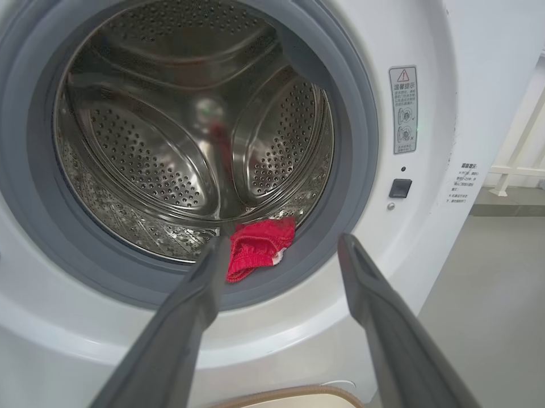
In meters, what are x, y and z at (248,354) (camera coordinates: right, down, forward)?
(-0.033, 0.208, 0.367)

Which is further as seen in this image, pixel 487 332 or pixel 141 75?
pixel 487 332

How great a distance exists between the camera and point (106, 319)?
311 mm

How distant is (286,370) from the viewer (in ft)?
1.302

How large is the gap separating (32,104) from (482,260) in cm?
138.6

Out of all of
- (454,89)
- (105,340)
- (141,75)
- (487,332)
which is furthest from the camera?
(487,332)

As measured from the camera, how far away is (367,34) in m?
0.230

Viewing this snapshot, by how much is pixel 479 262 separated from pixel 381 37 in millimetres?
1181

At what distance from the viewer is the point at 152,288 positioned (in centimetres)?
31.3

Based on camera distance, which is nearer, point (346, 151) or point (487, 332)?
point (346, 151)

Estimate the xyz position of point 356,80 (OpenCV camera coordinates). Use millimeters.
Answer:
(74, -109, 244)

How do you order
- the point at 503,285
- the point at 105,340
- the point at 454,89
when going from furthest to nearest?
the point at 503,285
the point at 105,340
the point at 454,89

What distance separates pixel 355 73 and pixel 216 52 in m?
0.369

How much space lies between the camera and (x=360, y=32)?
229 millimetres

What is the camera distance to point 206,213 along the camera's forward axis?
689mm

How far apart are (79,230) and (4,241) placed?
0.060m

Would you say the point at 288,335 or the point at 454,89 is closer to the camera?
the point at 454,89

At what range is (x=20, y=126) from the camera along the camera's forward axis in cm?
21.2

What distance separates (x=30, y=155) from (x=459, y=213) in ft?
1.434

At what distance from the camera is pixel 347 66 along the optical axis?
23.7 centimetres

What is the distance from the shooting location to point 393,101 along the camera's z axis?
261 millimetres

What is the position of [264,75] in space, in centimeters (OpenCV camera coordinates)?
(-1.4, -24.8, 54.1)

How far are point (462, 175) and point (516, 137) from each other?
149.1cm
